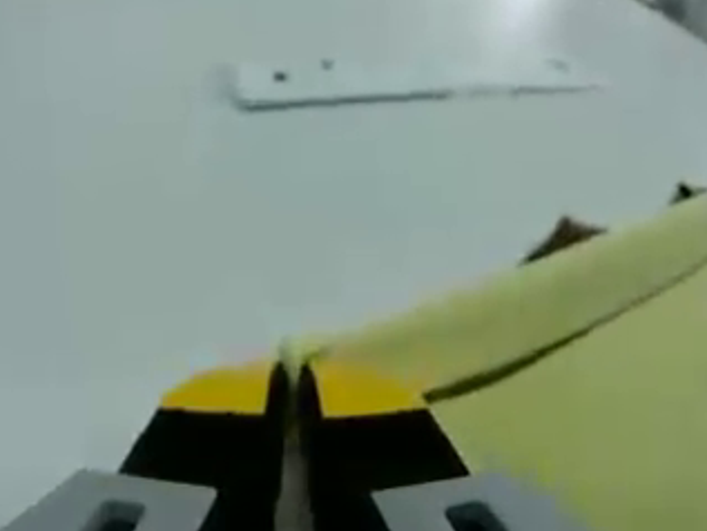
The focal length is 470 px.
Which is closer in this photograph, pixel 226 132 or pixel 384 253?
pixel 384 253

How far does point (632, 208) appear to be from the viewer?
21.8 centimetres

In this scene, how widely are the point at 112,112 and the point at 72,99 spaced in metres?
0.033

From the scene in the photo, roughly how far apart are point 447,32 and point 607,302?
0.271 meters

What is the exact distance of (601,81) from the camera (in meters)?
0.326

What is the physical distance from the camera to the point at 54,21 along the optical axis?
284mm

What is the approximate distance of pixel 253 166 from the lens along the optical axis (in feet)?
0.657

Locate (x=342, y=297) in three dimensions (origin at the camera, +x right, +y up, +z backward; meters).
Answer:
(-0.004, -0.011, -0.161)

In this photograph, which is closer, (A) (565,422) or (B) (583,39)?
(A) (565,422)

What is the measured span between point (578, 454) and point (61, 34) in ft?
1.276

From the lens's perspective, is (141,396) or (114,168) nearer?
(141,396)

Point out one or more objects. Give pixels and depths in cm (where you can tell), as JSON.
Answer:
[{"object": "pale yellow garment", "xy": [672, 398]}, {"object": "flat white strip", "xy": [415, 79], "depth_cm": 27.5}, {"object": "white table", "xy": [3, 197], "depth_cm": 16.1}]

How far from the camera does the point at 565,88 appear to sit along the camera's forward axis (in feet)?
0.999

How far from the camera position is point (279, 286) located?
16.0 centimetres

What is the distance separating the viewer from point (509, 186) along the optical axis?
0.215 m

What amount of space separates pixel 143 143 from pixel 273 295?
0.105 m

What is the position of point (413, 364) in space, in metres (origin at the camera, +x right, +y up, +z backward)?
(0.018, -0.029, -0.135)

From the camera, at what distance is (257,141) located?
0.697 feet
